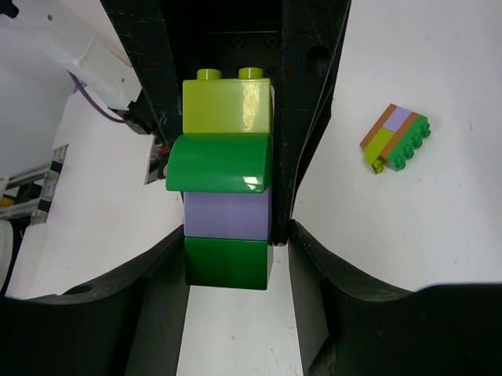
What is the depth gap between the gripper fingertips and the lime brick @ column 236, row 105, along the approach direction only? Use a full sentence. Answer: Projected onto the approach axis, the distance from the fingertips to the lime brick @ column 236, row 105 comes to 1.2 centimetres.
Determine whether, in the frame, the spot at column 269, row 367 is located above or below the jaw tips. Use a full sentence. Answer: The spot at column 269, row 367 appears below the jaw tips in the frame.
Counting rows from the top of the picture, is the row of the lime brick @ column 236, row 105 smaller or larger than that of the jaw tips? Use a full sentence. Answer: The row number is smaller for the lime brick @ column 236, row 105.
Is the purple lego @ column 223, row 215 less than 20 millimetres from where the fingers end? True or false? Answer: false
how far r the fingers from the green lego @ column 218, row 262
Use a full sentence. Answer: Measured at the fingertips, my distance to the green lego @ column 218, row 262 is 3.4 centimetres.
